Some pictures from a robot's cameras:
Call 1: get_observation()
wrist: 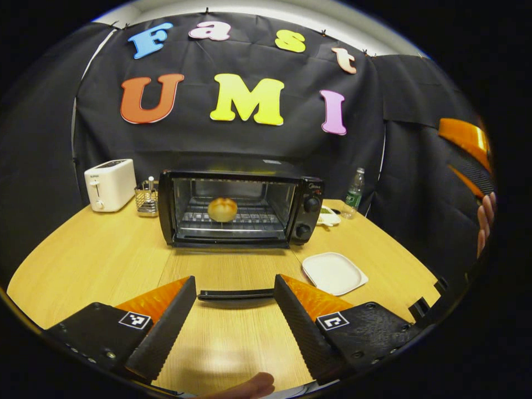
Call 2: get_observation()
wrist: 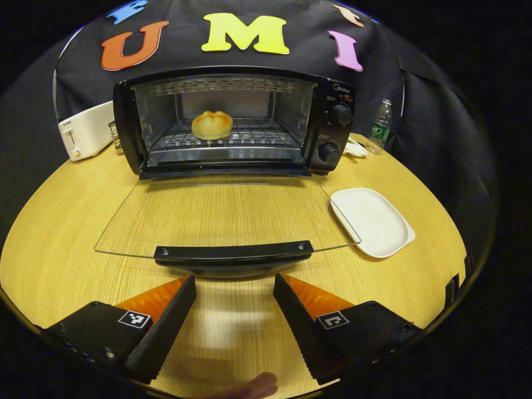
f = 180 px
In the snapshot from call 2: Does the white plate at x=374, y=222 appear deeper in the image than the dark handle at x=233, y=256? Yep
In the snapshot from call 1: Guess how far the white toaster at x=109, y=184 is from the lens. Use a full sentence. The white toaster at x=109, y=184 sits 35.7 cm from the camera.
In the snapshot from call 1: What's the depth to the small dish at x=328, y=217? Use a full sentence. The z-distance from the camera to the small dish at x=328, y=217 is 56.5 cm.
